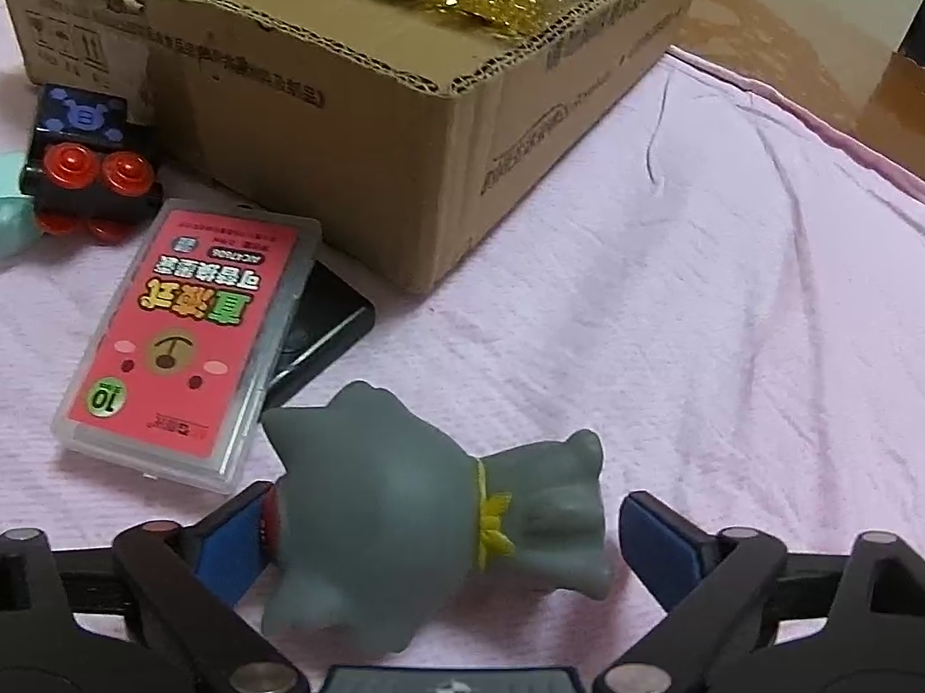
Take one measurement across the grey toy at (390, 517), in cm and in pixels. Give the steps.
True size ≈ 6.6 cm
Edges: (267, 518), (603, 516)
Size in pixels = sqrt((603 - 267)^2 + (518 - 516)^2) = 336 px
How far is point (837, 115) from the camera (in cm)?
31.9
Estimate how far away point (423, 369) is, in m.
0.189
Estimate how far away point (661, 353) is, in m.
0.198
